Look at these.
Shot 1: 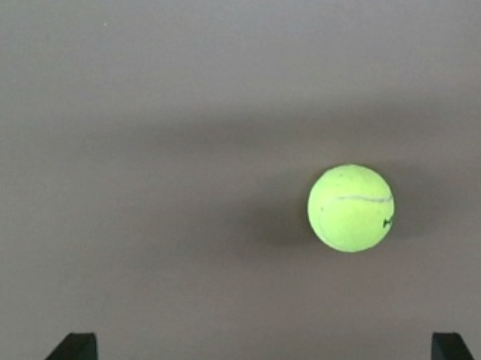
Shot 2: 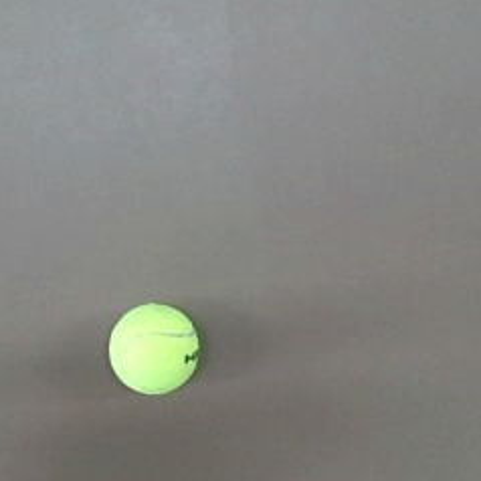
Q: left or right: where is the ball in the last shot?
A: left
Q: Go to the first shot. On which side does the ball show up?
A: right
